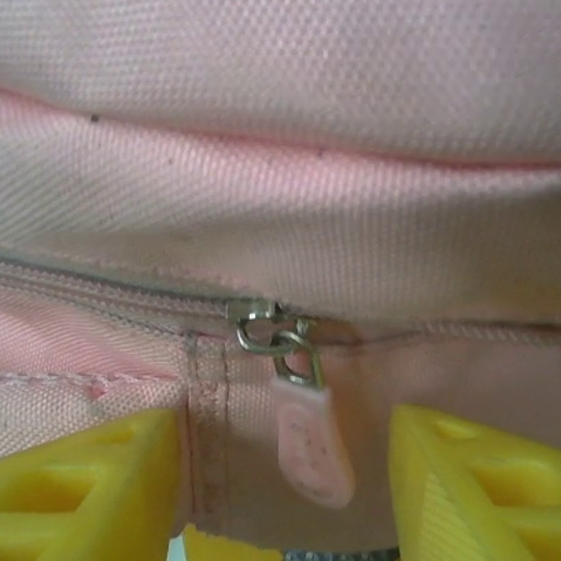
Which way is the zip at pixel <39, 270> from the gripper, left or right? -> Left
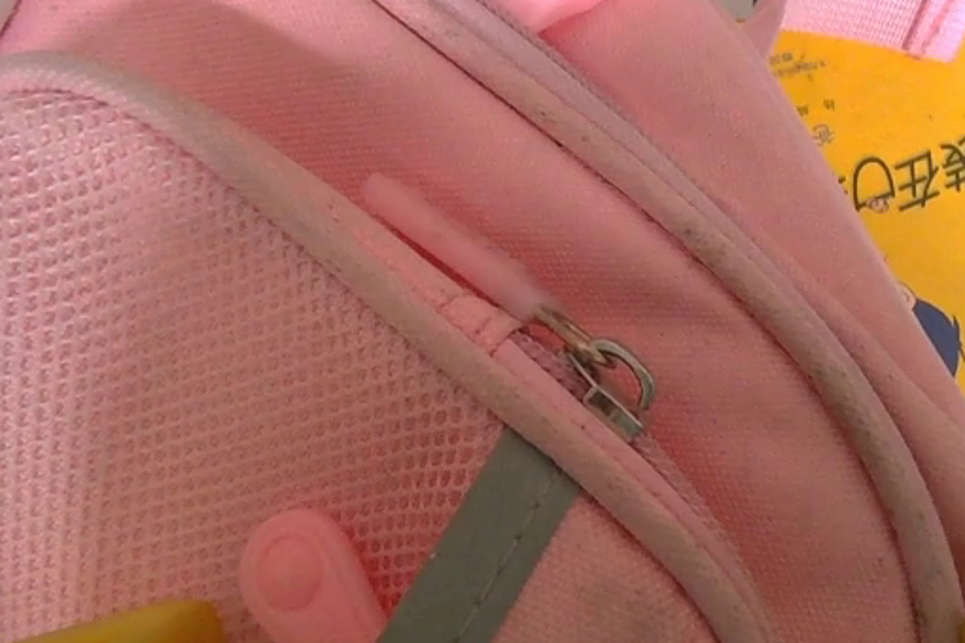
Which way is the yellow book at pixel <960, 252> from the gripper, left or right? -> Right
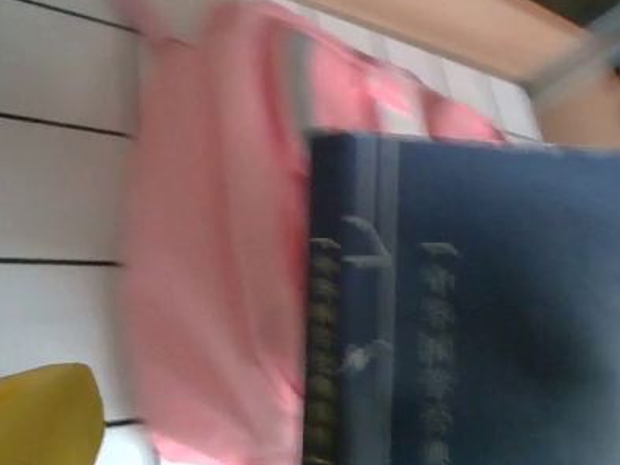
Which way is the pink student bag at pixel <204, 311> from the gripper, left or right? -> Left
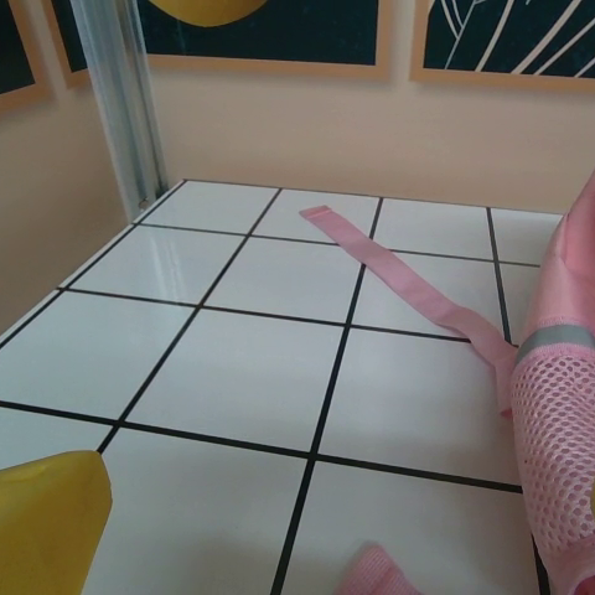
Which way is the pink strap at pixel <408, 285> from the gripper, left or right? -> Right
